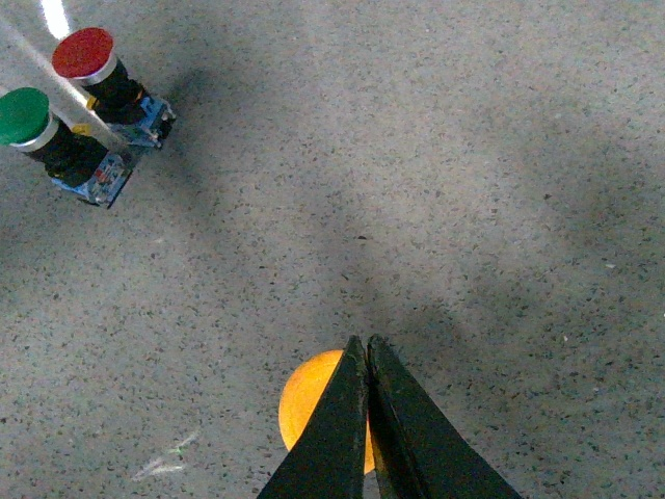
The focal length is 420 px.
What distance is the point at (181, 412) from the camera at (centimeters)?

20.9

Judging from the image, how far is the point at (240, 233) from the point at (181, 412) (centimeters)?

10.2

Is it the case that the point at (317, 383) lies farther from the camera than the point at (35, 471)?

No

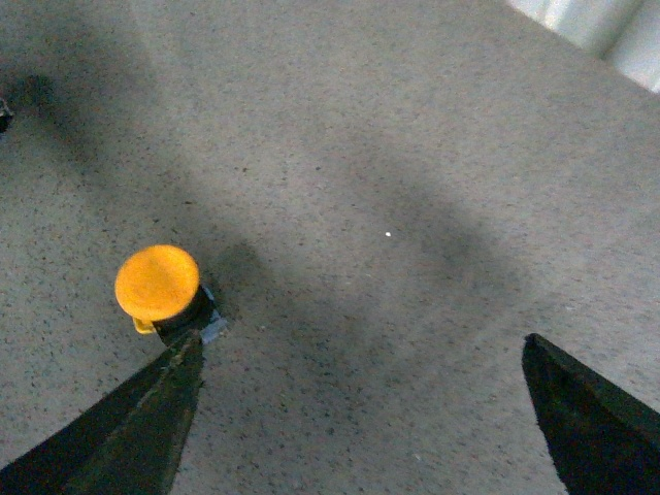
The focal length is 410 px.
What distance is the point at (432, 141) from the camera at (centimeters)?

34.8

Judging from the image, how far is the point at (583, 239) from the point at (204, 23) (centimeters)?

39.5

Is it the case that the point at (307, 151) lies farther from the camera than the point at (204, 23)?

No

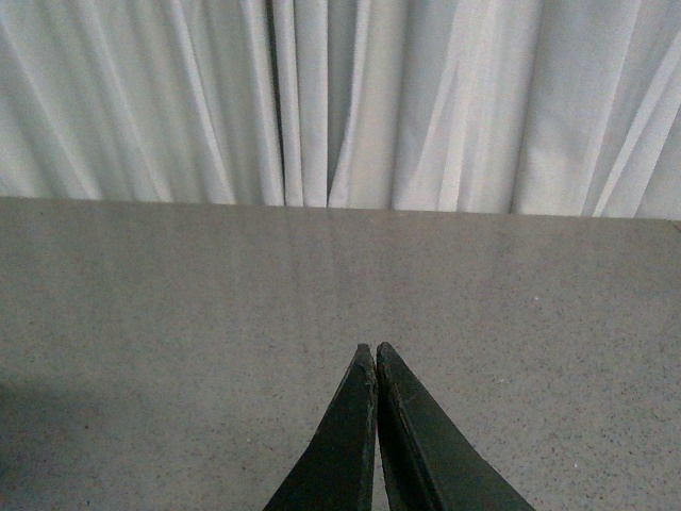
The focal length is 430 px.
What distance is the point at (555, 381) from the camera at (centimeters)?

38.0

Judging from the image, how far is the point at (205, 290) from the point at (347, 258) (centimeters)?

18.7

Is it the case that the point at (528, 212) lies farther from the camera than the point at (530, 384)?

Yes

